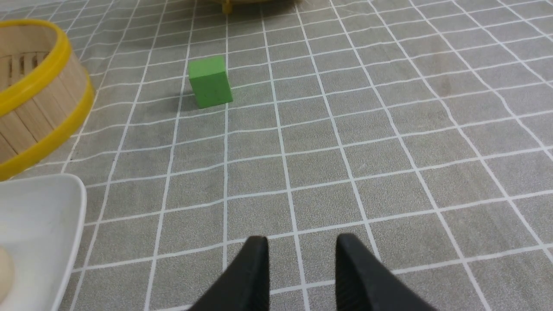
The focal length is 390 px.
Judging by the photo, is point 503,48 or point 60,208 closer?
point 60,208

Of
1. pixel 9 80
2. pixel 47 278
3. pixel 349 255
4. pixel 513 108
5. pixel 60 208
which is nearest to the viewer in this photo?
pixel 349 255

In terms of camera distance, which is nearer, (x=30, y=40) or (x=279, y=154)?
(x=279, y=154)

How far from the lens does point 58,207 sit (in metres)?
0.298

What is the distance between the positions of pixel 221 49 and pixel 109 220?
270mm

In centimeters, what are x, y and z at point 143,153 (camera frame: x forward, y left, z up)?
(35.6, 12.8, 0.9)

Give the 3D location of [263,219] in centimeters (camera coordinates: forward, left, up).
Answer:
(28.3, 1.6, -4.1)

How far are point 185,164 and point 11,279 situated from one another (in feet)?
0.476

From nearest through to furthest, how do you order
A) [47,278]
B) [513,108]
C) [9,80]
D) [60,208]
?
[47,278], [60,208], [513,108], [9,80]

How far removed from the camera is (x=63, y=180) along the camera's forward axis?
300mm

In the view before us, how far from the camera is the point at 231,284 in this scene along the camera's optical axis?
3.39 inches

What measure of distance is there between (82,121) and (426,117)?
13.23 inches

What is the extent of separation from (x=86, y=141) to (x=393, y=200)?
0.290m

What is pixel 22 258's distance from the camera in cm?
27.3

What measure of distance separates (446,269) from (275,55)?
1.025 ft

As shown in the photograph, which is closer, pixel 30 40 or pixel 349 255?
pixel 349 255

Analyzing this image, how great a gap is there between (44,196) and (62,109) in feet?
0.360

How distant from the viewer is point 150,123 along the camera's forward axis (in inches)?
15.31

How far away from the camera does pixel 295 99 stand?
1.278 ft

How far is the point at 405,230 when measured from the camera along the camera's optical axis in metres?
0.260

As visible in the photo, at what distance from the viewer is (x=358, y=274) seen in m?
0.089

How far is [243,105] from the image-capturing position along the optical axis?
39.3 cm

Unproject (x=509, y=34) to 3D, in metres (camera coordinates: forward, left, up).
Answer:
(0.428, -0.244, 0.139)
